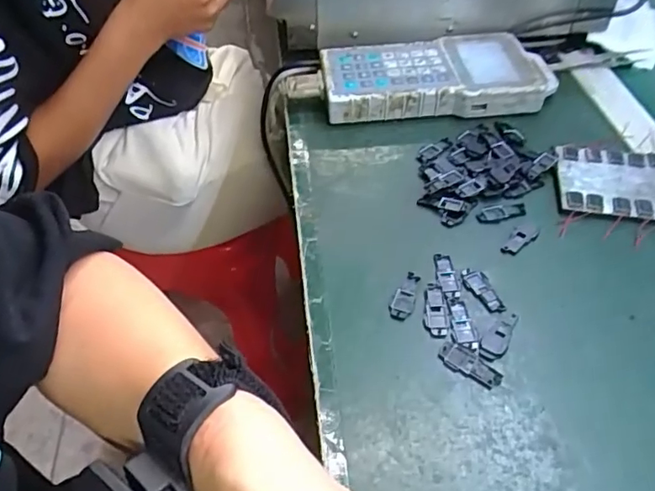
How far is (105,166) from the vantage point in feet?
2.196

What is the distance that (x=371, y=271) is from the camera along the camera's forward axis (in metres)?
0.403

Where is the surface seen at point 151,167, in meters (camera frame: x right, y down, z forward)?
(-0.207, -0.092, 0.655)

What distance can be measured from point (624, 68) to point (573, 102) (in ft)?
0.320

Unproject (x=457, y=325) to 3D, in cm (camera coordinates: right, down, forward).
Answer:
(8.7, 5.3, 37.0)

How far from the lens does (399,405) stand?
0.334m

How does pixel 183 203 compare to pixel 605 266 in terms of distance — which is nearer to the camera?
pixel 605 266

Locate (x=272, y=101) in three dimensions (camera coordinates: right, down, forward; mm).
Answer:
(-53, -139, 535)

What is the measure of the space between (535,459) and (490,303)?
0.106 m

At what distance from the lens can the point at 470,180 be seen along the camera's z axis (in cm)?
45.5

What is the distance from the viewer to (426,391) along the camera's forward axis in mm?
340

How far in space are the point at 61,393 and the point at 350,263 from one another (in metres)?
0.211

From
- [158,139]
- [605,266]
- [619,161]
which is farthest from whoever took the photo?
[158,139]

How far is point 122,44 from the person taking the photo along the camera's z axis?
0.583 m

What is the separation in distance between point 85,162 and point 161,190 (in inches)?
4.11

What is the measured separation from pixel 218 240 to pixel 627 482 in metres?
0.593

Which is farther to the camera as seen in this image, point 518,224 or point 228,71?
point 228,71

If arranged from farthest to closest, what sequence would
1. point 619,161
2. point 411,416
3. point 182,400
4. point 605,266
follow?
point 619,161 > point 605,266 > point 411,416 > point 182,400

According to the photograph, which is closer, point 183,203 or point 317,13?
point 317,13

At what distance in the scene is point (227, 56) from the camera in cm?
85.3

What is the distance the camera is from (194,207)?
682 mm

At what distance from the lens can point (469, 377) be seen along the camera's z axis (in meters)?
0.346

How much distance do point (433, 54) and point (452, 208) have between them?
7.43 inches
